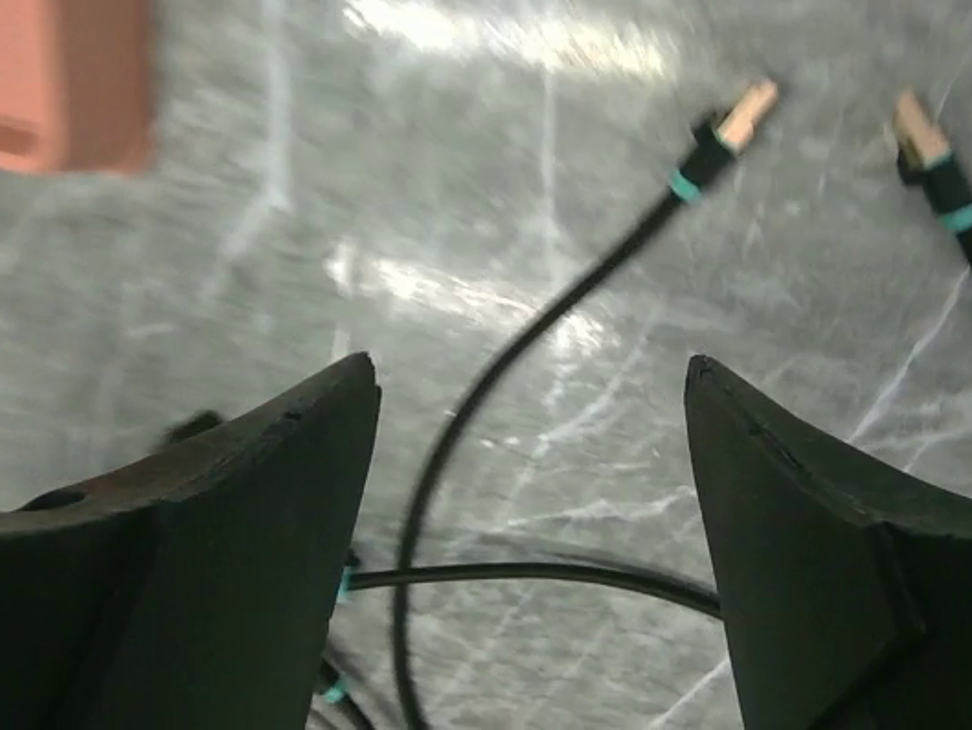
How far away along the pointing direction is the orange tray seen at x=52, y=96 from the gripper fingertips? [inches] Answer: The along-axis distance from the fingertips to the orange tray seen at x=52, y=96 works out to 5.3 in.
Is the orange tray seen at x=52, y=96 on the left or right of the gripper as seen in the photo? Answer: The orange tray seen at x=52, y=96 is positioned to the gripper's left.
